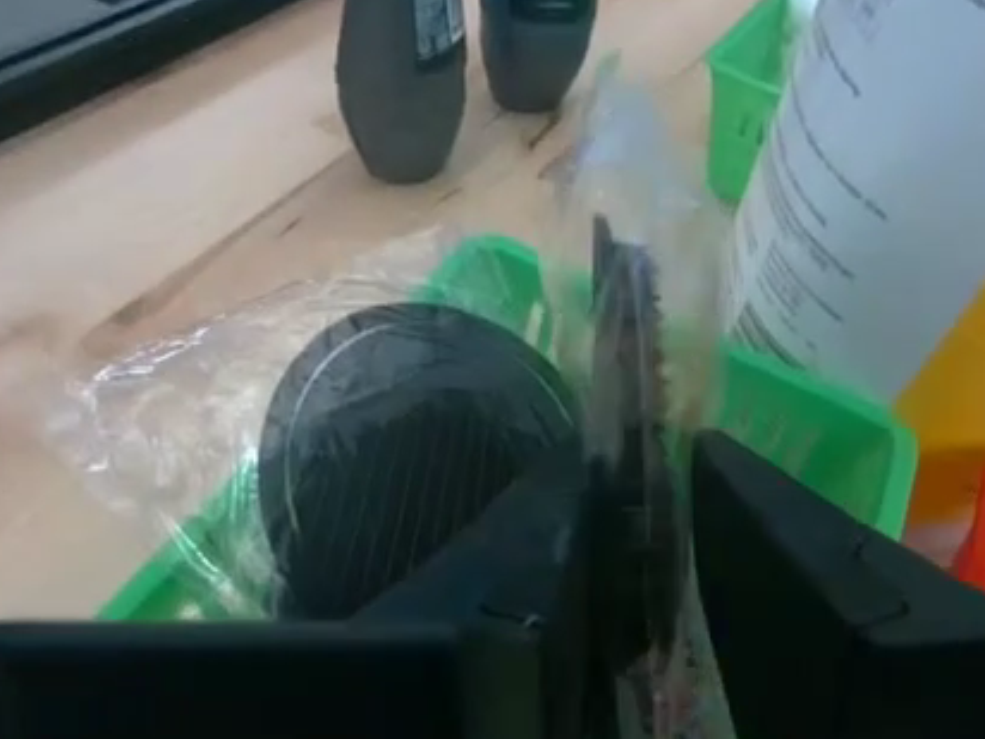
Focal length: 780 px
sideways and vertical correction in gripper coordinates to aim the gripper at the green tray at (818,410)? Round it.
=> 4 centimetres to the right and 2 centimetres down
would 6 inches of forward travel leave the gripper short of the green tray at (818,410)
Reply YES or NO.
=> NO
